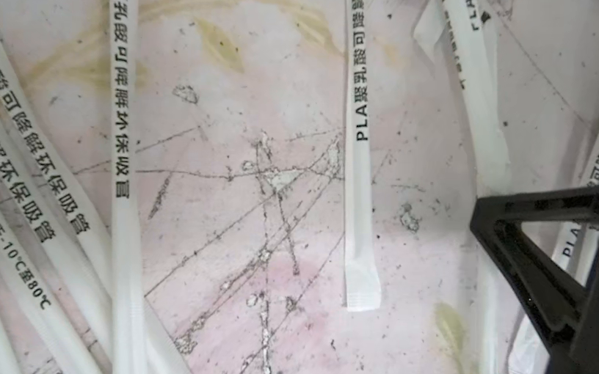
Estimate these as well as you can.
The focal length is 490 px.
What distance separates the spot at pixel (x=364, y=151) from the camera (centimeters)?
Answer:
21.9 centimeters
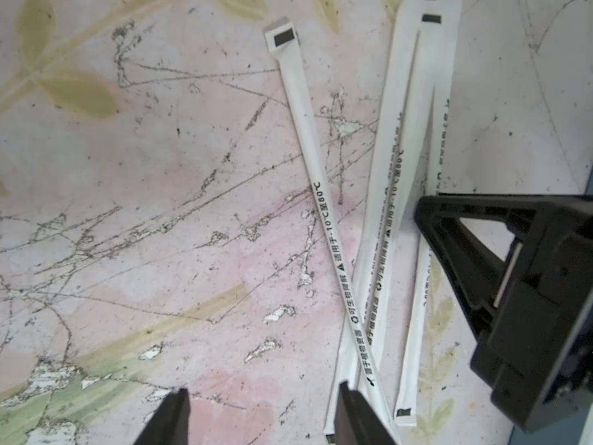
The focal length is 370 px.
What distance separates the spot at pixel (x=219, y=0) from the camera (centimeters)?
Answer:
15.7 centimeters
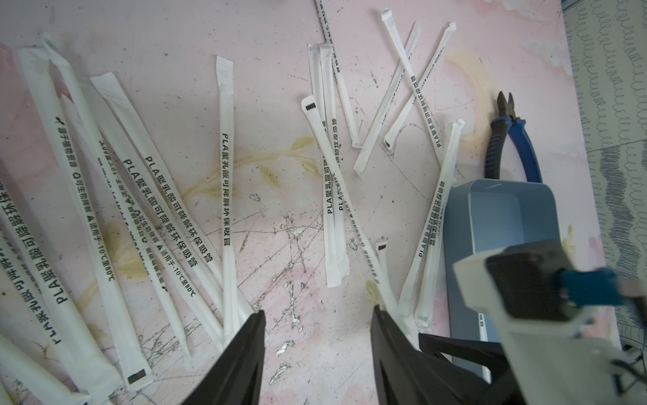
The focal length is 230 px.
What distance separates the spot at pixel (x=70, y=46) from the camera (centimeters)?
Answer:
17.1 centimeters
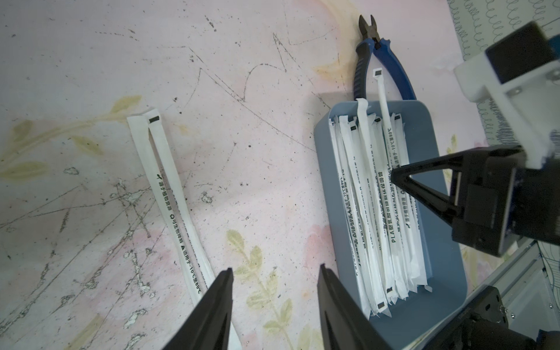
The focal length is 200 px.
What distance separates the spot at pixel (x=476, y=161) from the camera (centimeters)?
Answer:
16.4 centimeters
